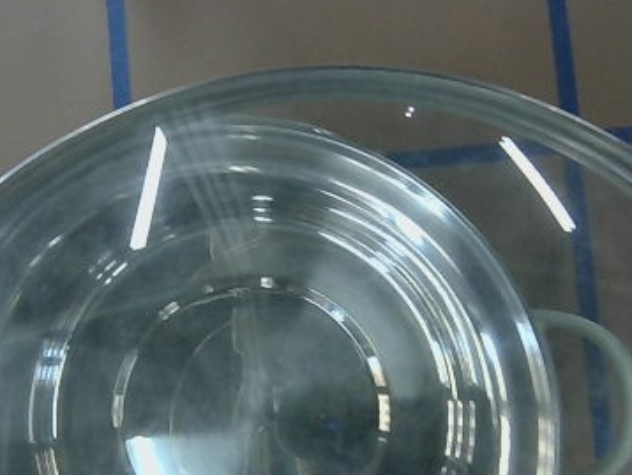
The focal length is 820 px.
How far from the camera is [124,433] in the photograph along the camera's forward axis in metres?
0.239

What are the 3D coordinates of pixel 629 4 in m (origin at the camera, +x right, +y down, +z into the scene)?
(0.167, -0.124, 0.445)

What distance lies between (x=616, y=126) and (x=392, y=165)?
25.8cm

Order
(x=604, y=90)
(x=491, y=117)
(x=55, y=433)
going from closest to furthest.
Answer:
(x=491, y=117) → (x=55, y=433) → (x=604, y=90)

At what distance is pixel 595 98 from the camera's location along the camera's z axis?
44.0cm

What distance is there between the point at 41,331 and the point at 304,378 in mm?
82

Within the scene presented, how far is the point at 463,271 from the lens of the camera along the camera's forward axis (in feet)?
0.782

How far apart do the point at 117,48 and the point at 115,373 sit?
0.854 feet

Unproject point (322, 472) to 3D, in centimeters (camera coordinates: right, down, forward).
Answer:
(0.2, 7.7, 26.5)

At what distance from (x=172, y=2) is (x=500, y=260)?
28.6cm

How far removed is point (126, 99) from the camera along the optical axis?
0.444m

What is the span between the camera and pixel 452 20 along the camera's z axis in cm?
44.6

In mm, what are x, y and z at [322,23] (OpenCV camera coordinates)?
(3, -116, 447)

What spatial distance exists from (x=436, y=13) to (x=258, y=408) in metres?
0.272

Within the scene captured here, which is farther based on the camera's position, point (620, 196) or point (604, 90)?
point (604, 90)

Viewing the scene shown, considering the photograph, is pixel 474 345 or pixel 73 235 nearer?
pixel 73 235

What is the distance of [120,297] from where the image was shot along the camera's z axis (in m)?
0.231

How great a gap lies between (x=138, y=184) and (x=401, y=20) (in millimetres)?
268

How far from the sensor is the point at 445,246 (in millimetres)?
236

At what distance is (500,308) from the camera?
23.9cm

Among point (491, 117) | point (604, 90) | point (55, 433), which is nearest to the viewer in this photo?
point (491, 117)

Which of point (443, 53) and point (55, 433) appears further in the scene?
point (443, 53)

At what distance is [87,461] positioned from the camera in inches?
9.22
